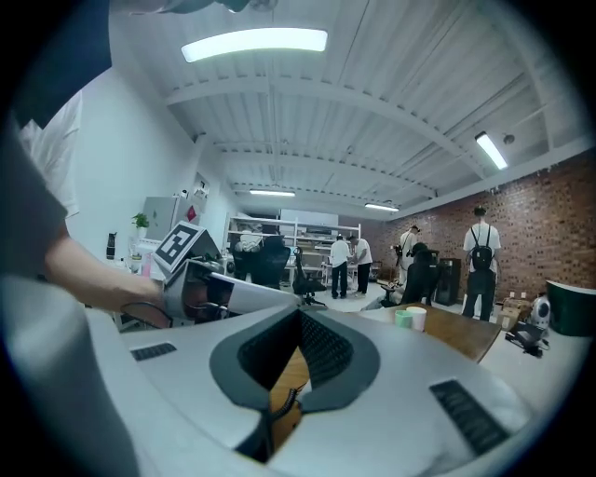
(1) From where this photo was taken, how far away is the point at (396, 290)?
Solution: about 5.2 feet
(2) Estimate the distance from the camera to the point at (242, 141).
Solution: about 7.2 feet
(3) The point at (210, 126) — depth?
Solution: about 5.8 feet
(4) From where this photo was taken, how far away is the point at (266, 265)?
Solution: about 5.7 feet
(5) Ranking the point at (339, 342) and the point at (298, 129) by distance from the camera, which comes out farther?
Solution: the point at (298, 129)
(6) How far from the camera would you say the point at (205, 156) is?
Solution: about 6.7 feet
